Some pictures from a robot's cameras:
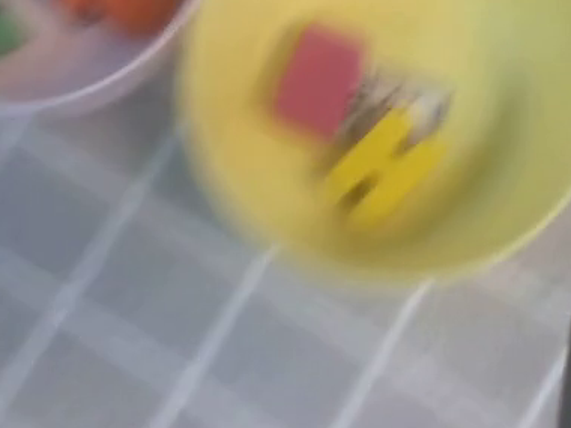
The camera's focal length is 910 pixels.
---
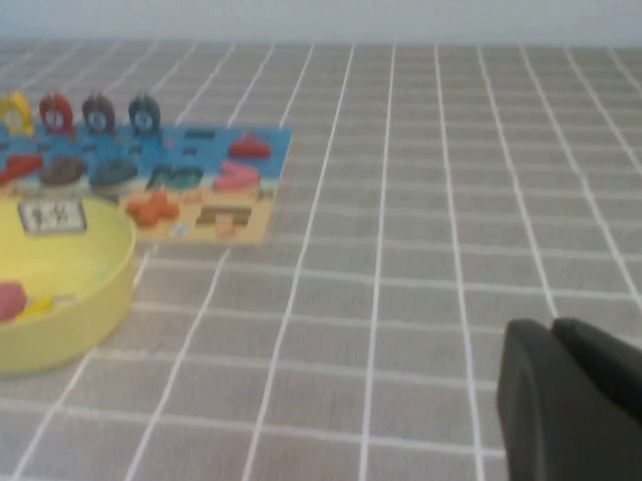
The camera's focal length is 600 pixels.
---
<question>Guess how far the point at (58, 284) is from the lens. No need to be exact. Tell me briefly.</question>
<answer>0.36 meters.</answer>
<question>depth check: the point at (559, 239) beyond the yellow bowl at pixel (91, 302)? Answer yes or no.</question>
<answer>yes</answer>
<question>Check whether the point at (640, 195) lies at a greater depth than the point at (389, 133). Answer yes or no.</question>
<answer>no</answer>
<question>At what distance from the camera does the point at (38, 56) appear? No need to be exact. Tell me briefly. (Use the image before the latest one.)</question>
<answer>It's about 0.31 meters away.</answer>
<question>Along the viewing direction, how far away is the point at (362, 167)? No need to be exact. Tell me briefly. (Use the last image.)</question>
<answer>Approximately 0.47 meters.</answer>
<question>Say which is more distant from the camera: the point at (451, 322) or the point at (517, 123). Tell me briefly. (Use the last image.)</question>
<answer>The point at (517, 123).</answer>
